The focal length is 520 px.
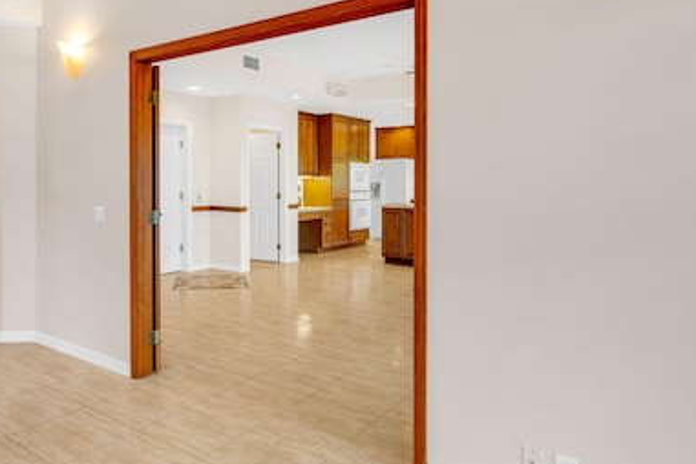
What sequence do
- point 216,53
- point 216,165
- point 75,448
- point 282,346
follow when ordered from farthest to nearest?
point 216,165 > point 216,53 > point 282,346 > point 75,448

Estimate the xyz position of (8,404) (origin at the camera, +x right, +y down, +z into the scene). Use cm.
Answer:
(-201, 102, 294)

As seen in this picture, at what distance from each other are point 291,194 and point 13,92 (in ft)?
15.7

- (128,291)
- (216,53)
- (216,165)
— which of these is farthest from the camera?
(216,165)

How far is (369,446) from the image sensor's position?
9.18 ft

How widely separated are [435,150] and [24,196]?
11.2 ft

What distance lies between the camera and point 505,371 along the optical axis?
2239 millimetres

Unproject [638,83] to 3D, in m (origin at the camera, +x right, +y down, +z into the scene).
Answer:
(0.97, -0.52, 1.92)

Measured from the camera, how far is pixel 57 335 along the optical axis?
3.89 metres

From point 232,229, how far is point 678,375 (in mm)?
6168

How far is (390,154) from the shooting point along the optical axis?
10897 mm

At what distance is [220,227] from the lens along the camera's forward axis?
7.55 meters

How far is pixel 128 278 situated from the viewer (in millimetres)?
3380

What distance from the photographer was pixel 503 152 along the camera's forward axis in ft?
7.07

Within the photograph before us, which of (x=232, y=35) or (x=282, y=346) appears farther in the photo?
(x=282, y=346)

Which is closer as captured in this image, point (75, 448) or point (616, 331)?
point (616, 331)

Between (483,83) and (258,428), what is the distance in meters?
2.08

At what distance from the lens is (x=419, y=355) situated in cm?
241

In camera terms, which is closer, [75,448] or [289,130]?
[75,448]

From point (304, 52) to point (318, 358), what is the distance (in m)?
3.66

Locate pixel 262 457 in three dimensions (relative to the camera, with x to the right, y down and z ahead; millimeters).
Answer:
(-434, 1075, 2614)

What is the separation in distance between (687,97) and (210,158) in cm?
648

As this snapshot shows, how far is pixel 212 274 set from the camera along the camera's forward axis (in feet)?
23.3
